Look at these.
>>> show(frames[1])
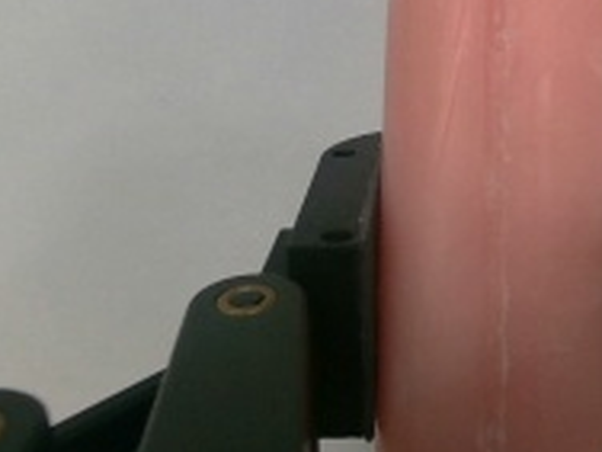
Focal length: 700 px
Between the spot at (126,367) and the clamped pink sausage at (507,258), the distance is 123 mm.
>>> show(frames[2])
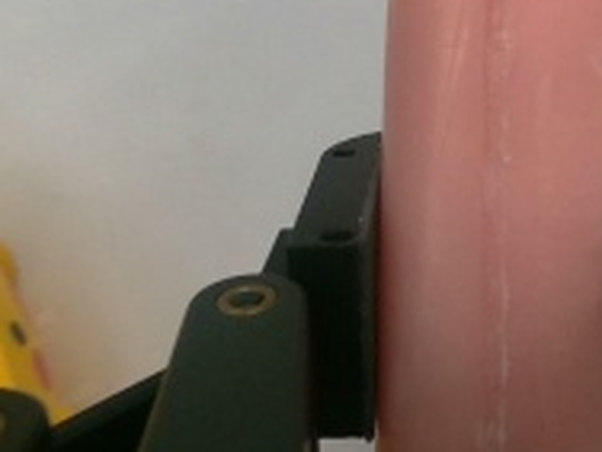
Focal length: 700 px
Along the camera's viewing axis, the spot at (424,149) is 79 mm out.
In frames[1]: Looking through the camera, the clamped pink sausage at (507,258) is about 76 mm away.
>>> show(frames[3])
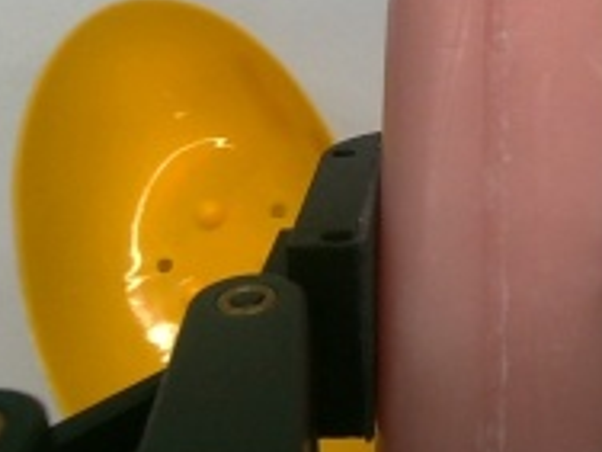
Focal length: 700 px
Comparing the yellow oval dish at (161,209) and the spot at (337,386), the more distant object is the yellow oval dish at (161,209).
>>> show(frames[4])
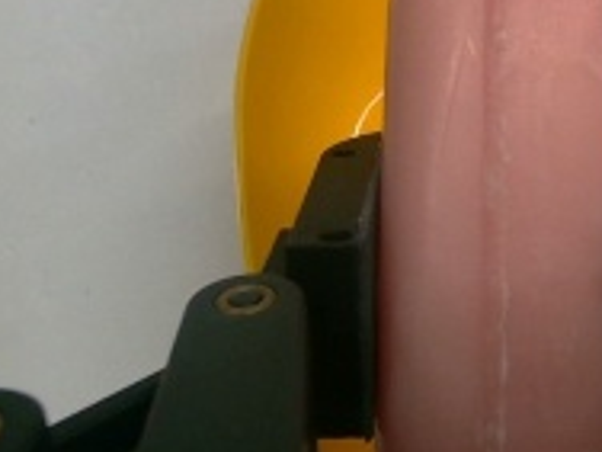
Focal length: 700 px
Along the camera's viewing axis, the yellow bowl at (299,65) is 123 mm out.
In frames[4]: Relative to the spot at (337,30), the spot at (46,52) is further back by 48 mm.
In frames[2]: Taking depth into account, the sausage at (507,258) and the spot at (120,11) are 196 mm apart.
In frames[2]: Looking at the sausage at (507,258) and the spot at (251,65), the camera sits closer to the sausage at (507,258).
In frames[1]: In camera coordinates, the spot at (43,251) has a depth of 186 mm.
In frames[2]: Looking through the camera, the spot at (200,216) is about 218 mm away.
